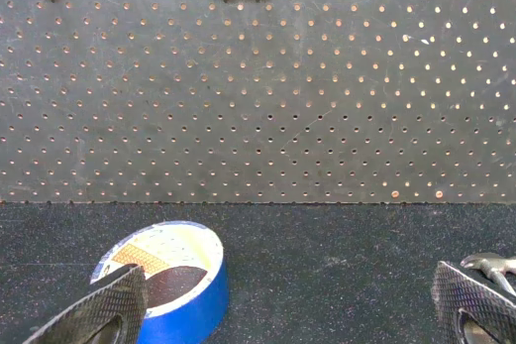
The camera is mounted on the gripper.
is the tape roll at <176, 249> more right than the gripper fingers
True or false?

False

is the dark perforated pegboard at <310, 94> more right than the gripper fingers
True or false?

True

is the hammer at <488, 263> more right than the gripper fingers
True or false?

True

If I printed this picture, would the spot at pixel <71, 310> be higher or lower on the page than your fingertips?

Lower

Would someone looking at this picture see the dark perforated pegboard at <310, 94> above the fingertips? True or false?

True

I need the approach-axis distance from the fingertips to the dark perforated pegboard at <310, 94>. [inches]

9.9 inches

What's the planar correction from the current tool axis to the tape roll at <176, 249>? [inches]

Left 4.0 inches, down 4.8 inches

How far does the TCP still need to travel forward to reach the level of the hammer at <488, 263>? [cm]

13.2 centimeters

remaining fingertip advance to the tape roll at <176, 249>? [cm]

14.0 centimeters

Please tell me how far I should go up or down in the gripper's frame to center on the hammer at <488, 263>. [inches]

Down 5.0 inches

